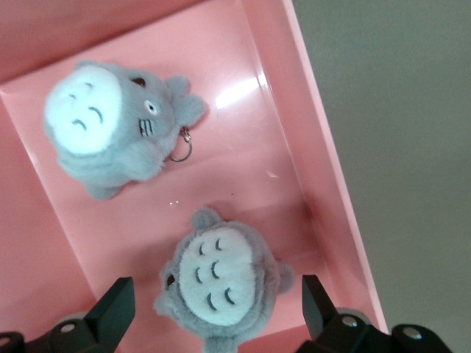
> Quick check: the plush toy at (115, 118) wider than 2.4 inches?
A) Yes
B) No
A) Yes
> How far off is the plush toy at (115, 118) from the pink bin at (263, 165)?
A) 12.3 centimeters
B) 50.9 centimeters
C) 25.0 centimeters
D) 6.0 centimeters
A) 12.3 centimeters
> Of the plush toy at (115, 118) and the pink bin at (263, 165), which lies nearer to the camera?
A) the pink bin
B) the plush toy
B) the plush toy
